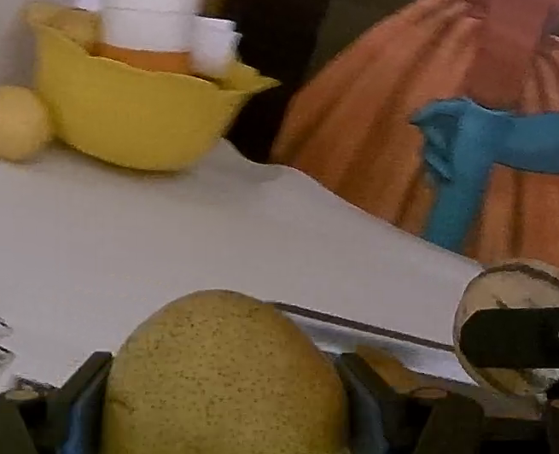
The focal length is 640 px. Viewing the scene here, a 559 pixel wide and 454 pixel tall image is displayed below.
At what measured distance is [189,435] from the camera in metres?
0.112

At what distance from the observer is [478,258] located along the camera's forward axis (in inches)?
35.35

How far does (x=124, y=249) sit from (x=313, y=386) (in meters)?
0.301

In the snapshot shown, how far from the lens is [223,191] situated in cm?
55.6

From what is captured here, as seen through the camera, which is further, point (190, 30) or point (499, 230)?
point (499, 230)

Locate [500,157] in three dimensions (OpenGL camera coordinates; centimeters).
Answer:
(30.8, 9.5, -84.1)

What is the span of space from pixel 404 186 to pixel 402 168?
2.6 cm

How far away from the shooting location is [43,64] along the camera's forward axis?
1.542ft

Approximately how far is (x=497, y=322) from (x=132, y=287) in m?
0.238

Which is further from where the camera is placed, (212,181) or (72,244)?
(212,181)

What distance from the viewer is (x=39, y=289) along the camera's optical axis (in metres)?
0.332

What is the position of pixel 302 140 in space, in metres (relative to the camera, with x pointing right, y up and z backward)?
(0.032, 0.119, -0.873)

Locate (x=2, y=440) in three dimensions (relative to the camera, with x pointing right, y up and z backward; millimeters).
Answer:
(-40, -32, -84)

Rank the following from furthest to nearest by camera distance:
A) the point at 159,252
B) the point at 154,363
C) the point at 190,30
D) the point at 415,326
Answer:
the point at 190,30
the point at 415,326
the point at 159,252
the point at 154,363

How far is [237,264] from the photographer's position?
0.445 metres

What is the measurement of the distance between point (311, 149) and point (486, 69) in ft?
0.876

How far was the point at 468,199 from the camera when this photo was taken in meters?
0.867

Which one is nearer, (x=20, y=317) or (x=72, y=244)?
(x=20, y=317)

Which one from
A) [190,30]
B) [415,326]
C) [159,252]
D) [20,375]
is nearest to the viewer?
[20,375]

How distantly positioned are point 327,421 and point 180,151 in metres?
0.409

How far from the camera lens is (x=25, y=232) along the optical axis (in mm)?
376

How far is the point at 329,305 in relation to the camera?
17.51 inches
